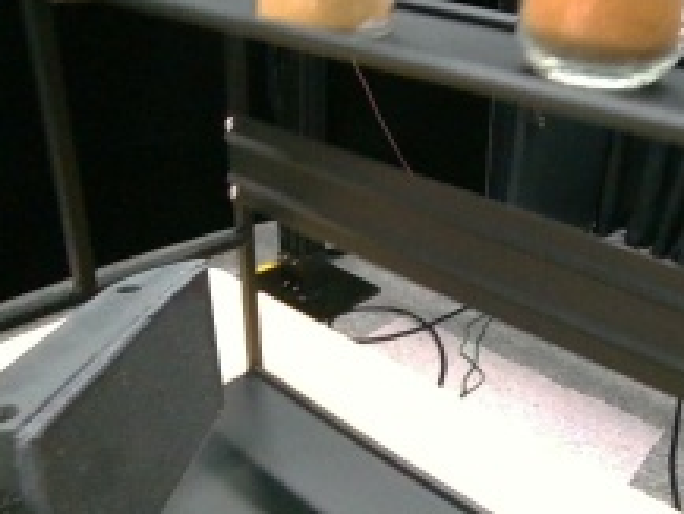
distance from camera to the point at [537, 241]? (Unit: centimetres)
About 32.5 cm.

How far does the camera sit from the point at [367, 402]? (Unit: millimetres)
About 548 mm.

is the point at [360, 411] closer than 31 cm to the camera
No.

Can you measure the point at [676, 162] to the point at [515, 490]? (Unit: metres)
About 1.942 m.

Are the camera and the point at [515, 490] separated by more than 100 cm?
No.

